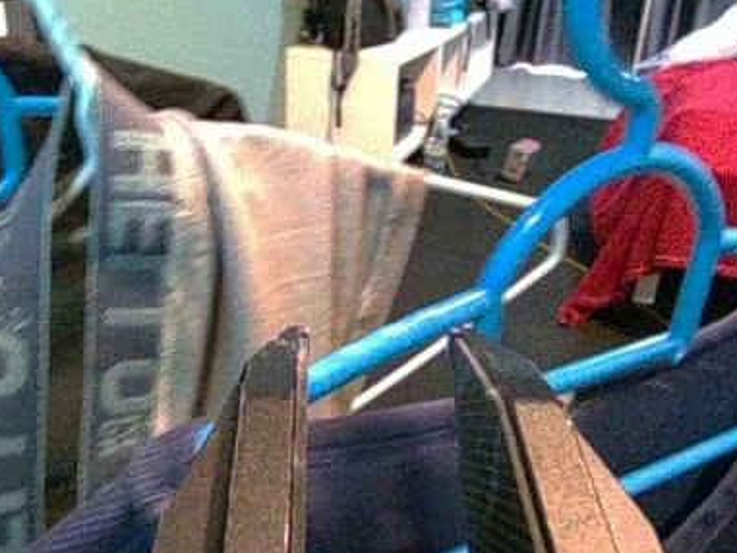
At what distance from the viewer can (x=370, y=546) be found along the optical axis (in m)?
0.172

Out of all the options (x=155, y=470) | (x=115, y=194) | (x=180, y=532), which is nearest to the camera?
(x=180, y=532)

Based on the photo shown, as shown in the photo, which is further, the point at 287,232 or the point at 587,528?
the point at 287,232

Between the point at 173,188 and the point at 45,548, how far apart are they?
0.110 meters

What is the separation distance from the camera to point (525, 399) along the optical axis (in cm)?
8.8

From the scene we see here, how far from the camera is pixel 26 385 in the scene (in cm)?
19.6

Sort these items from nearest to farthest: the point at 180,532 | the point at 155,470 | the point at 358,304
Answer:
the point at 180,532
the point at 155,470
the point at 358,304

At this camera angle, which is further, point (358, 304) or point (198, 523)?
point (358, 304)

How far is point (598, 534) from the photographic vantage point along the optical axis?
74 mm

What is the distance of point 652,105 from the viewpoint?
152 mm

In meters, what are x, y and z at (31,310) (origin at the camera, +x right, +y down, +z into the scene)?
(-0.087, 0.009, 0.196)

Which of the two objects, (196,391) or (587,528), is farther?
(196,391)

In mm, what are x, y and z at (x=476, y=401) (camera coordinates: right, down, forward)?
(13, 15, 95)

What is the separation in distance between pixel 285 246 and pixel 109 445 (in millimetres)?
82

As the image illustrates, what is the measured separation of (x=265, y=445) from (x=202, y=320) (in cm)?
14.6

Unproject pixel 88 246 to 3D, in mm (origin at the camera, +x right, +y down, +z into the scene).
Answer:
(-74, -8, 201)

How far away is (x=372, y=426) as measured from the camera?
170mm

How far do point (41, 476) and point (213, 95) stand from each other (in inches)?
10.28

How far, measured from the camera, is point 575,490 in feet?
0.256

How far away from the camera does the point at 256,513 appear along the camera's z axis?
0.242 ft

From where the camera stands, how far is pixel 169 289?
0.214 m

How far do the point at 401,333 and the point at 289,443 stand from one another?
6.6cm

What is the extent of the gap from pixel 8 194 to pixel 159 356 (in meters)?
0.092
